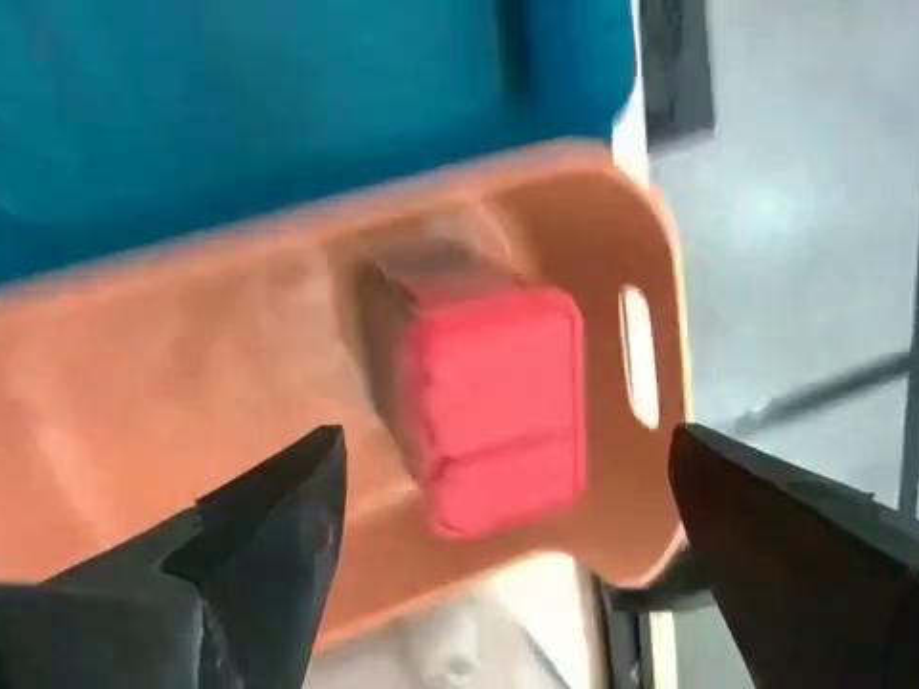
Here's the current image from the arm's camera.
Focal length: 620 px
**Question:** Sideways distance, fingertips to the red boxy pack seen at x=489, y=408?
**Answer:** 3 mm left

**Question:** Along the approach direction, how far is the red boxy pack seen at x=489, y=408 past the fingertips?
**Answer:** Approx. 49 mm

